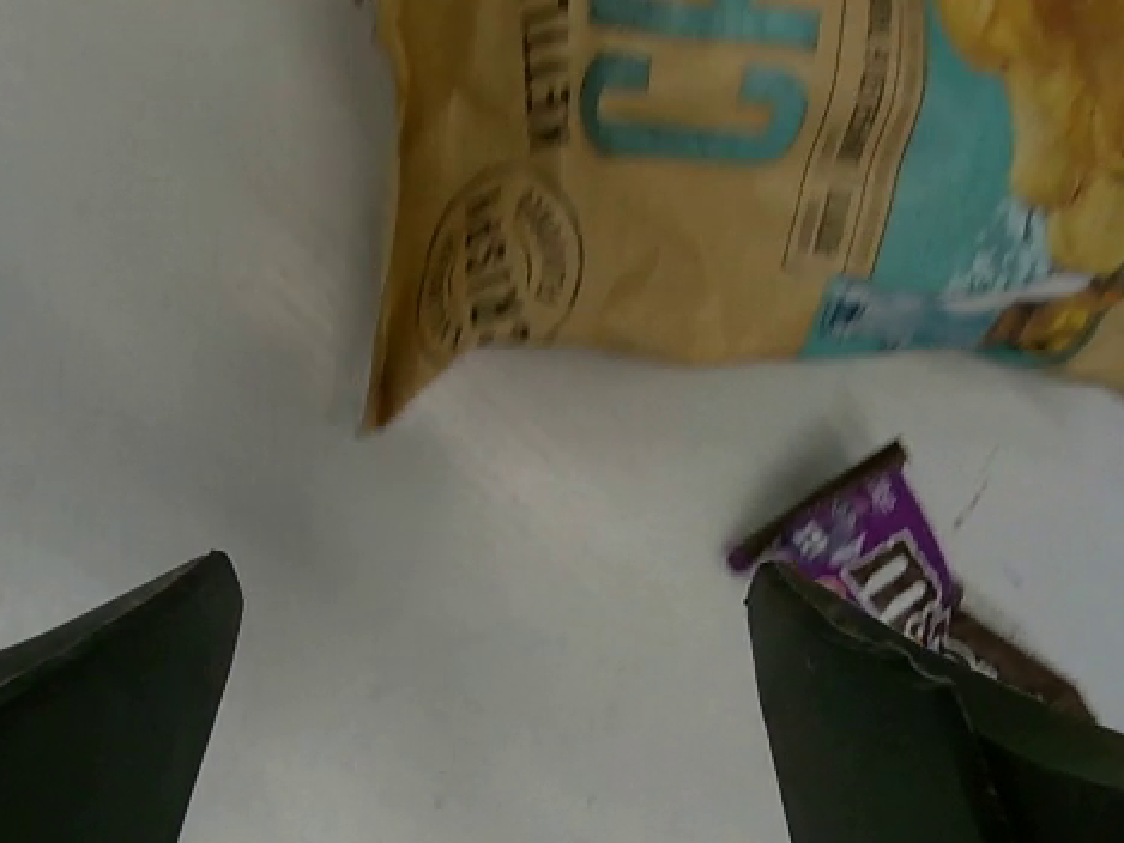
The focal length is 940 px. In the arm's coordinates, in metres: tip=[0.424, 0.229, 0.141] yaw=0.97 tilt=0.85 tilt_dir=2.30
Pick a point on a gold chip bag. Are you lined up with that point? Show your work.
Gold chip bag: at (717, 123)
Spot straight below the gripper: (396, 507)
Error right in the image ≈ 0.059 m
Error up in the image ≈ 0.089 m
Image right, in the arm's axes = (cos(yaw), sin(yaw)) = (cos(0.97), sin(0.97)) = (0.565, 0.825)
Image up, in the arm's axes = (-sin(yaw), cos(yaw)) = (-0.825, 0.565)
Move = error right · image right + error up · image up = 0.059 · (0.565, 0.825) + 0.089 · (-0.825, 0.565) = (-0.040, 0.099) m
New position = tip + move = (0.424, 0.229) + (-0.040, 0.099) = (0.384, 0.328) m
Length of the move = √((-0.040)² + 0.099²) = 0.107 m
Lined up (within 0.02 m)? 0.107 ≥ 0.02, so no
